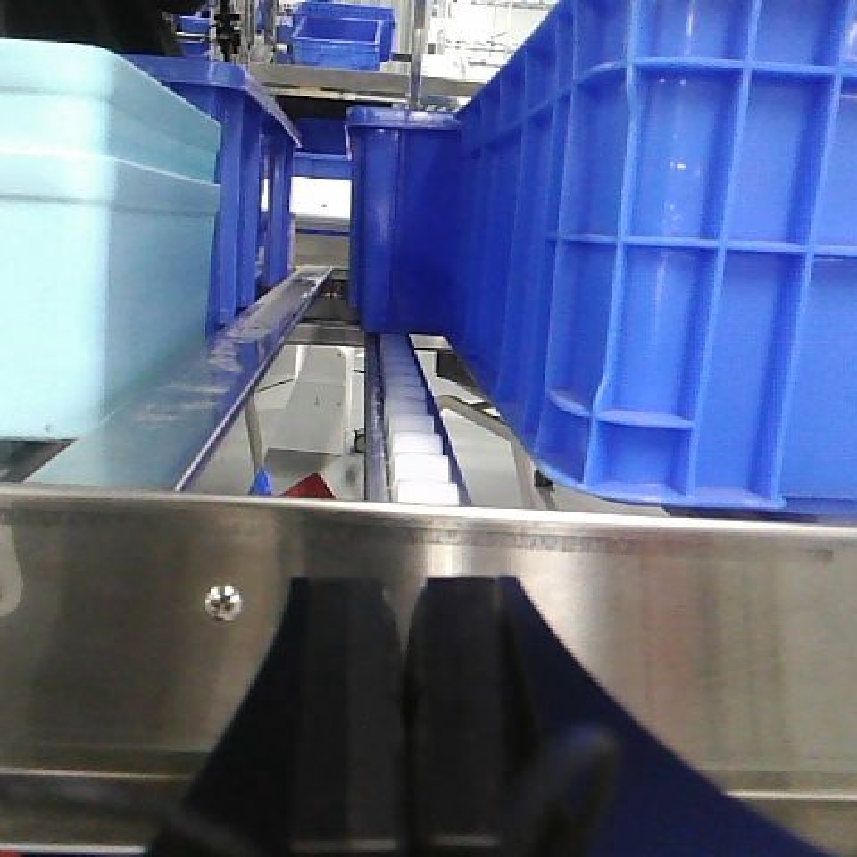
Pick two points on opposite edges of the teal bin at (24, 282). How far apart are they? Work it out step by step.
Real size ≈ 12.6 cm
Edges: (24, 41), (24, 438)
Apparent size = 438 - 41 = 397 px
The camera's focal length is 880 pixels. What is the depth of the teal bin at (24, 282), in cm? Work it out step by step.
Distance from the camera = focal length * real size / apparent size = 880 * 12.6 / 397 = 27.9 cm
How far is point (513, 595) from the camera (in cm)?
10.7
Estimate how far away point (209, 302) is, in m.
0.51
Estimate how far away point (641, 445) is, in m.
0.27
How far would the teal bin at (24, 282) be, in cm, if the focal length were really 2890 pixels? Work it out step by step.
Distance from the camera = focal length * real size / apparent size = 2890 * 12.6 / 397 = 91.7 cm
